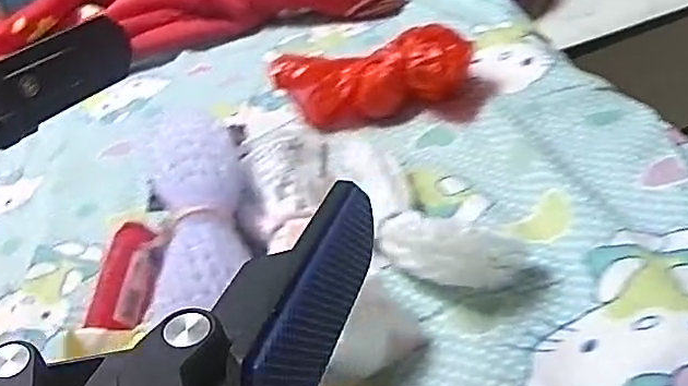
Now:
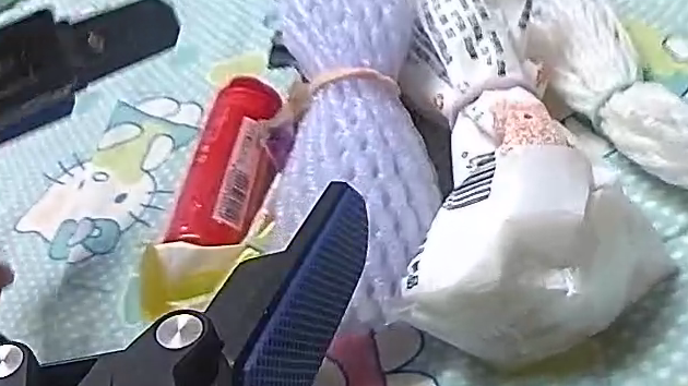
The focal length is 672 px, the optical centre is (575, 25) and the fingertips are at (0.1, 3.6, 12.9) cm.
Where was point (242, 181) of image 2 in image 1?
[134, 293]
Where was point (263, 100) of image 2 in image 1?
[145, 236]
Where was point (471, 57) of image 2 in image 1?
[280, 198]
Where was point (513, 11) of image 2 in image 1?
[314, 165]
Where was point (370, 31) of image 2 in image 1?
[211, 181]
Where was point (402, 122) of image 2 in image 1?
[234, 241]
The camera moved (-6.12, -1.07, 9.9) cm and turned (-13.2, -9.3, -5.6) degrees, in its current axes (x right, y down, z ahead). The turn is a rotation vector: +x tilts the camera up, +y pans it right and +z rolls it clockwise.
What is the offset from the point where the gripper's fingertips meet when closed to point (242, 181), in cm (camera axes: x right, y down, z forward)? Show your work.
Same point in image 1: (134, 293)
Lens distortion: too large to triangulate
Depth ≈ 23.5 cm
Right of the camera ≈ -13.0 cm
Down from the camera ≈ 6.1 cm
Offset = (right, down, depth) − fingertips = (-13.0, 6.1, 23.5) − (0.1, 3.6, 12.9) = (-13.1, 2.5, 10.6) cm
Between the fingers? no
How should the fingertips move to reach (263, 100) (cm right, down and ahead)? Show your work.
Same point in image 1: (145, 236)
Lens distortion: too large to triangulate
Depth ≈ 27.4 cm
Right of the camera ≈ -13.8 cm
Down from the camera ≈ 3.3 cm
Offset = (right, down, depth) − fingertips = (-13.8, 3.3, 27.4) − (0.1, 3.6, 12.9) = (-13.9, -0.3, 14.5) cm
Between the fingers? no
